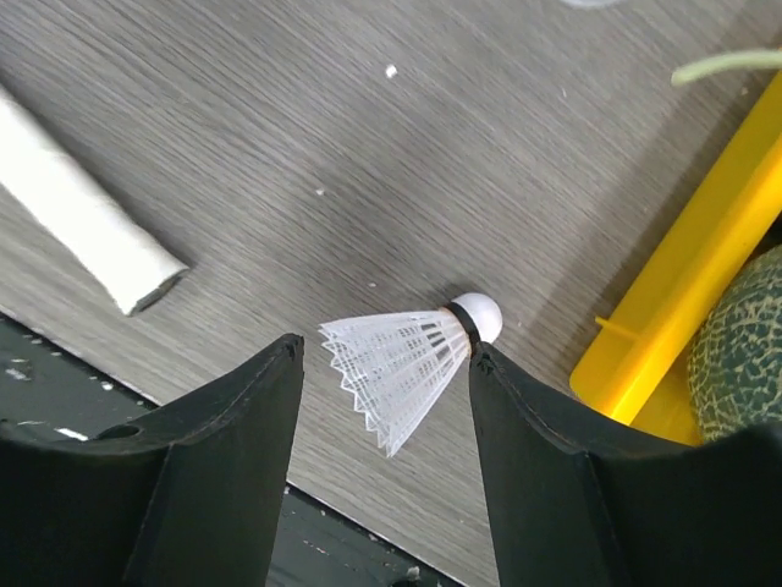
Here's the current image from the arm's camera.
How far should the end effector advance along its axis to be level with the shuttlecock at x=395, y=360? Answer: 0.9 in
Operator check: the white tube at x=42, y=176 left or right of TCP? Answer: left
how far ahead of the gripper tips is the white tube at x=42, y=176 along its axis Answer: 2.9 in
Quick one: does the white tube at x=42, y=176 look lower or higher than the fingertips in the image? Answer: higher
